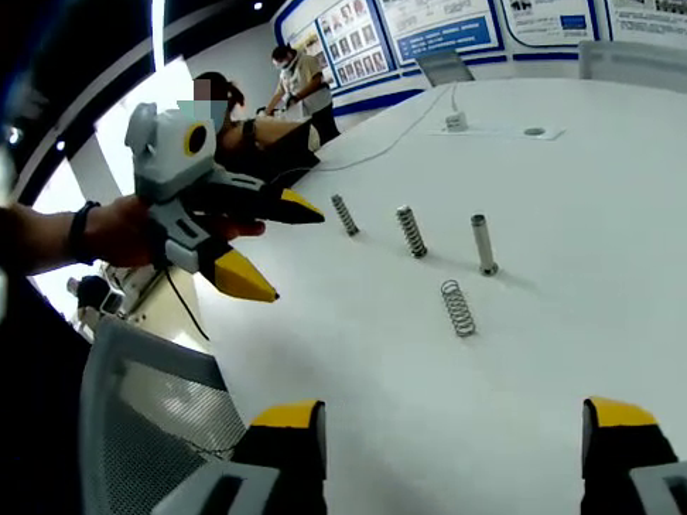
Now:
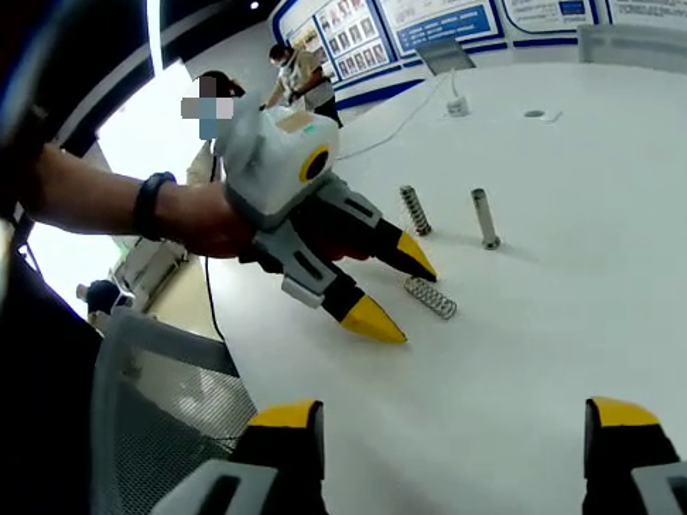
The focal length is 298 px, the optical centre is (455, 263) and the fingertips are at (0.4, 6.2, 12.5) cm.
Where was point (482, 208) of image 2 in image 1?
[482, 235]
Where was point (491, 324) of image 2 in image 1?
[488, 346]
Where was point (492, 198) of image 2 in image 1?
[491, 224]
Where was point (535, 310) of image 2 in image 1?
[532, 339]
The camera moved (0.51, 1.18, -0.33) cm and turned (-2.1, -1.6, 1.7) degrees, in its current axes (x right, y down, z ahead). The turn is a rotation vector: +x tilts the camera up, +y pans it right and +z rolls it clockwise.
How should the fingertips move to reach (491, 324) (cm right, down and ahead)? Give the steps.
Match in image 1: (488, 346)
Lens distortion: too large to triangulate
Estimated depth ≈ 21.4 cm
Right of the camera = (x - centre x) * depth / focal length = (491 - 455) * 21.4 / 298 = 2.6 cm
Down from the camera = (y - centre y) * depth / focal length = (324 - 263) * 21.4 / 298 = 4.4 cm
Offset = (right, down, depth) - fingertips = (2.6, 4.4, 21.4) - (0.4, 6.2, 12.5) = (2.2, -1.8, 8.9) cm
If I closed now, would that point be between the fingertips? no
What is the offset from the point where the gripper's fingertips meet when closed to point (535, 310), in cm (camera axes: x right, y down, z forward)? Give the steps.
Match in image 1: (532, 339)
Lens distortion: too large to triangulate
Estimated depth ≈ 21.1 cm
Right of the camera ≈ 5.8 cm
Down from the camera ≈ 3.4 cm
Offset = (right, down, depth) - fingertips = (5.8, 3.4, 21.1) - (0.4, 6.2, 12.5) = (5.4, -2.8, 8.6) cm
If I closed now, would that point be between the fingertips? no
